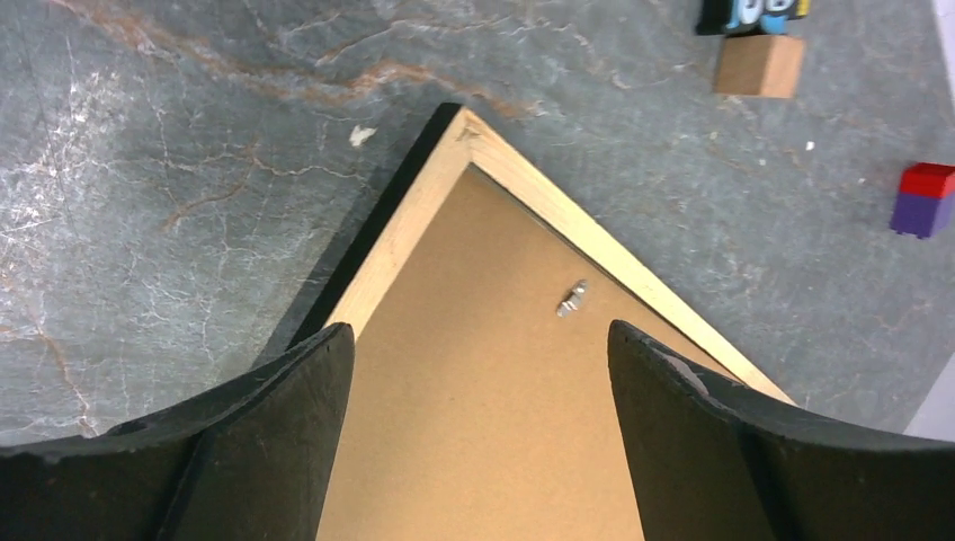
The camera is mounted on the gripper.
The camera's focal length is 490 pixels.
### What side-to-side motion aligns the claw with the small metal clip at pixel 571,301? Answer in centimetres.
Right by 4.8 centimetres

### Which way must you shift to be aligned with the small wooden cube at pixel 760,61: left or right?
Right

### After going 4.9 centimetres forward, am I still short of the small metal clip at pixel 571,301? Answer yes or no.
Yes

